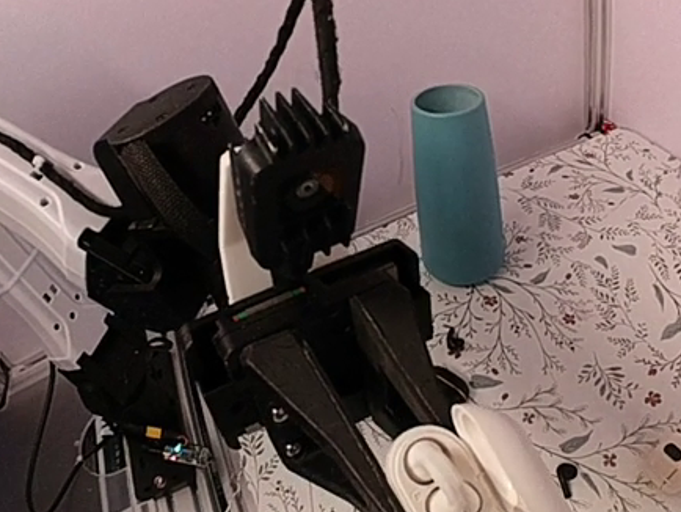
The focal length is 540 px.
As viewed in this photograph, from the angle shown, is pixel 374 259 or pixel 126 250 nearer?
pixel 374 259

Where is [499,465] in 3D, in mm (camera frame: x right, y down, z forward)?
(41, 55, 129)

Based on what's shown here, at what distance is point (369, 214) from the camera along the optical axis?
771 millimetres

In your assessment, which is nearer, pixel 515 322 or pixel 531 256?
pixel 515 322

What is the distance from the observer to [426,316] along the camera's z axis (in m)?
0.22

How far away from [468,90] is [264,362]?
0.41 meters

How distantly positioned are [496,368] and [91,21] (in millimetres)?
560

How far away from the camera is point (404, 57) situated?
0.66 m

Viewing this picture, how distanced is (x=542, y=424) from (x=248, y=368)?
0.36 meters

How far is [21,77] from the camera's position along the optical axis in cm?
50.1

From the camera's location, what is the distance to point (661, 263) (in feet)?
1.79

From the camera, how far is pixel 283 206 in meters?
0.15

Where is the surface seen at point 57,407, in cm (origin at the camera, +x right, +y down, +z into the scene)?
(-37.6, 19.0, 61.8)

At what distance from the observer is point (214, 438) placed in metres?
0.53

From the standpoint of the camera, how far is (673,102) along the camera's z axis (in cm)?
64.1

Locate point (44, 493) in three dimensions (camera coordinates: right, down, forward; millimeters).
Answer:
(-354, 268, 521)

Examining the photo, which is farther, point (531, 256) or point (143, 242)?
point (531, 256)

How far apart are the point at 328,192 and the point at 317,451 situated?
0.310 feet

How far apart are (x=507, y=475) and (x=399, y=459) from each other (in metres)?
0.03

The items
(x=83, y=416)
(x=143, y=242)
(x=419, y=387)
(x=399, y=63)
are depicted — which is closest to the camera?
(x=419, y=387)

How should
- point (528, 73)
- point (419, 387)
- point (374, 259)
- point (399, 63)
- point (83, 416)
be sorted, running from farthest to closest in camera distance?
point (528, 73), point (399, 63), point (83, 416), point (374, 259), point (419, 387)

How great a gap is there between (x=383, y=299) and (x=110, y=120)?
50.1 cm

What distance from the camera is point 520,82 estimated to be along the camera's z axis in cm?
73.7
